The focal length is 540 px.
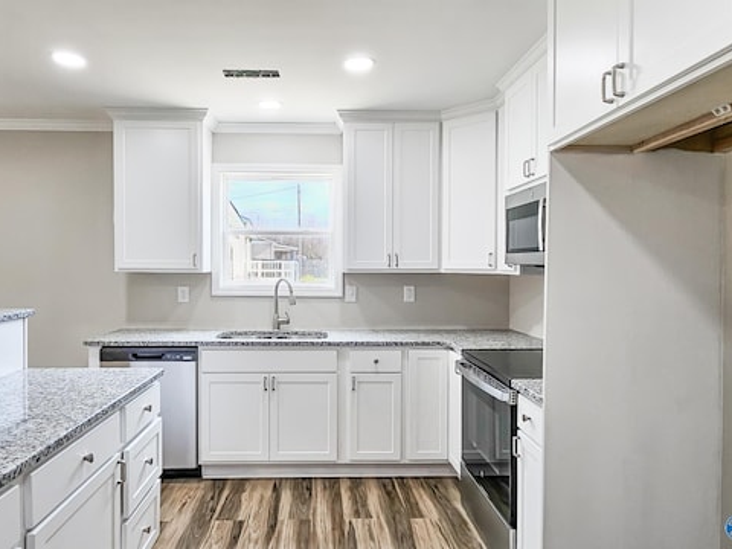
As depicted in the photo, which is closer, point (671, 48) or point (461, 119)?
point (671, 48)

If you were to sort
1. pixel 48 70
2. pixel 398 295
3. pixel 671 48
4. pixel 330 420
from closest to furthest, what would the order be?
pixel 671 48 < pixel 48 70 < pixel 330 420 < pixel 398 295

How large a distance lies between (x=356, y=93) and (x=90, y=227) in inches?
84.2

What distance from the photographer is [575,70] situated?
155cm

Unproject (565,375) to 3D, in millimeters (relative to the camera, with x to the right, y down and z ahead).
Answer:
(608, 312, 1697)

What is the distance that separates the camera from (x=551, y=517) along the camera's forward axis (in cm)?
173

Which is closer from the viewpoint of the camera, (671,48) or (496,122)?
(671,48)

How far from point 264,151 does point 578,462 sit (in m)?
2.99

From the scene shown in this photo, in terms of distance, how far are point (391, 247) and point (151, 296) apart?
1.77 meters

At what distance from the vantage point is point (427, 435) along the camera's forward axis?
3.41m

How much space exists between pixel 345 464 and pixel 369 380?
0.56m

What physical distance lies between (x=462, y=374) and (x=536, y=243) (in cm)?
80

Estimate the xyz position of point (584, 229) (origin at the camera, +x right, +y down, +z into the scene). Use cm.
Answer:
(67, -14, 171)

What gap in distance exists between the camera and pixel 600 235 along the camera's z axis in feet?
5.62

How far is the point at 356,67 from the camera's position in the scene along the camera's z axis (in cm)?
280

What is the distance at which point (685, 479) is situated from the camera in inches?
67.0

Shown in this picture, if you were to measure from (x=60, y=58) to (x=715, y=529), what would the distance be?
130 inches

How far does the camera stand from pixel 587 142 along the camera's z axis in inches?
65.1

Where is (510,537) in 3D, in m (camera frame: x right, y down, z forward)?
(0.57, 1.06, 2.20)

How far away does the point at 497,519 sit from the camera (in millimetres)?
2341

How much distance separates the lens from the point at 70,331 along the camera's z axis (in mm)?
3788

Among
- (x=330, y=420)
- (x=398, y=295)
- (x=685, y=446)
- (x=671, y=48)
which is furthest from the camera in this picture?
(x=398, y=295)

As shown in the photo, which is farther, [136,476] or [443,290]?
[443,290]
